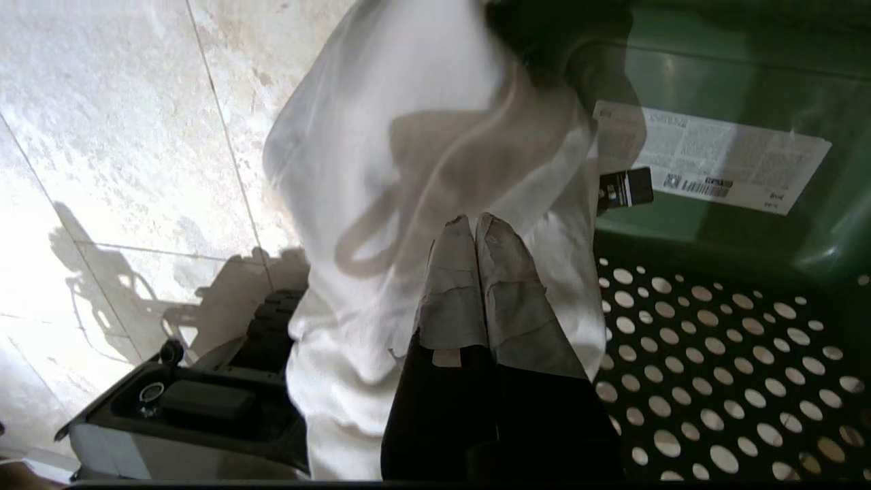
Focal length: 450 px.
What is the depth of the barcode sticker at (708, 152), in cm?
42.2
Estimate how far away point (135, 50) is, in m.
0.463
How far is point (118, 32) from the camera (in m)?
0.456
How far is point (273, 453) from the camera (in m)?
0.377
